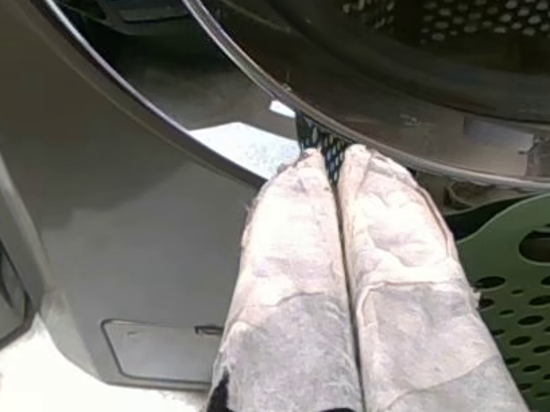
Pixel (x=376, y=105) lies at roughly 389 millimeters from the camera.
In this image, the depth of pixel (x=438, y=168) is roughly 402 millimeters.
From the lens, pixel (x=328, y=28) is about 359 millimeters away.
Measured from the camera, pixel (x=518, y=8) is 352 millimeters away.
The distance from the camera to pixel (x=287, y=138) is 405 millimeters.
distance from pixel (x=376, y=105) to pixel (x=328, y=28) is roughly 47 millimeters
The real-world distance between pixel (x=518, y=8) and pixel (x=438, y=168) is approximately 83 millimeters.
